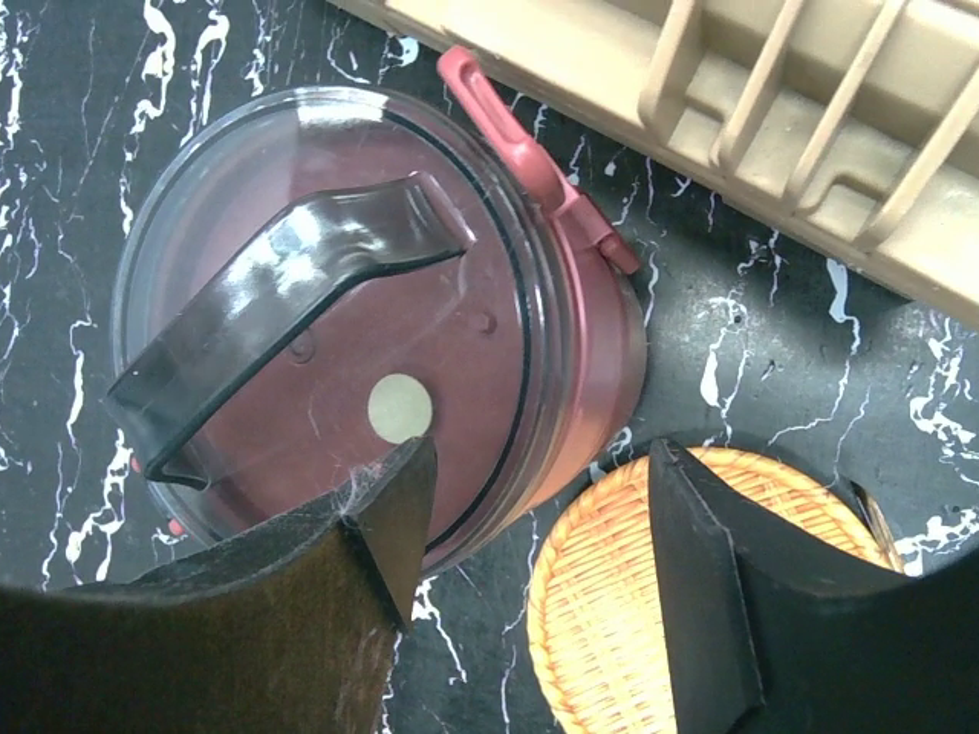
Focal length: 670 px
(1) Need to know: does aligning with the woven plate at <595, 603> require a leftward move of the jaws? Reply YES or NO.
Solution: NO.
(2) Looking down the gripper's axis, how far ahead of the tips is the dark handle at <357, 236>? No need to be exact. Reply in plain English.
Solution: In the pointing direction, the distance still to close between the jaws and the dark handle at <357, 236> is 0.04 m.
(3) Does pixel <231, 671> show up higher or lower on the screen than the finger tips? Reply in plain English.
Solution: Pixel <231, 671> is lower in the photo.
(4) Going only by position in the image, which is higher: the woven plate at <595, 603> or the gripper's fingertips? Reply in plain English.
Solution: In the image, the gripper's fingertips appear higher than the woven plate at <595, 603>.
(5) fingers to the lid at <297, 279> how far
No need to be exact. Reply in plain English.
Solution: The distance separating the lid at <297, 279> from the fingertips is 0.06 m.
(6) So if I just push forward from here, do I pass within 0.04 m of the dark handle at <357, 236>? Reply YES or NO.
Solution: NO.
